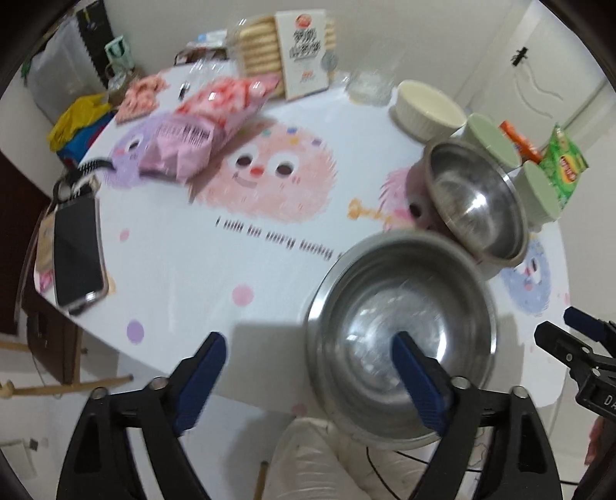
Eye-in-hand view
From this vantage point, how far off is the surface at (316, 134)?
276 millimeters
Which of the surface at (145, 167) and the surface at (138, 432) is at the greater distance from the camera?
the surface at (138, 432)
depth of the surface at (403, 261)
201 millimeters
What depth does the camera see the surface at (177, 197) at?
235 millimeters
